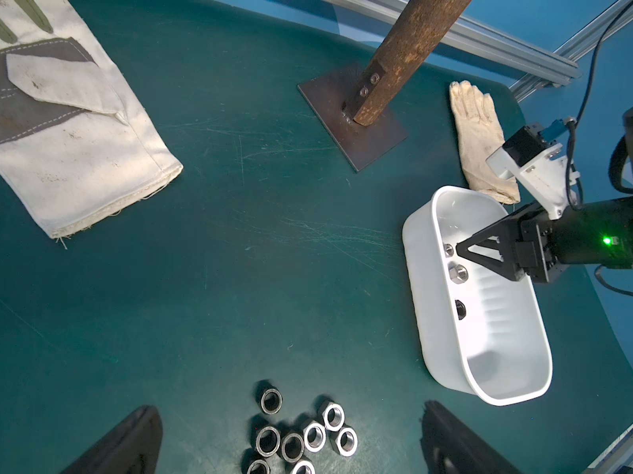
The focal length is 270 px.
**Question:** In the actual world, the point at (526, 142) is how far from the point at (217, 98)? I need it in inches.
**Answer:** 13.0 in.

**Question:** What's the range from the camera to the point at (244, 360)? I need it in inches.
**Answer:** 9.3 in.

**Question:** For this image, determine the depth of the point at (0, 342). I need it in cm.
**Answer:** 16.3 cm.

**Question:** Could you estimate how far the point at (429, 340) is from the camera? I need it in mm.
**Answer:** 322 mm.

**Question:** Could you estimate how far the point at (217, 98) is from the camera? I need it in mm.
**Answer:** 303 mm.

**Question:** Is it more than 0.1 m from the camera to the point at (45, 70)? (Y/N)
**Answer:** Y.

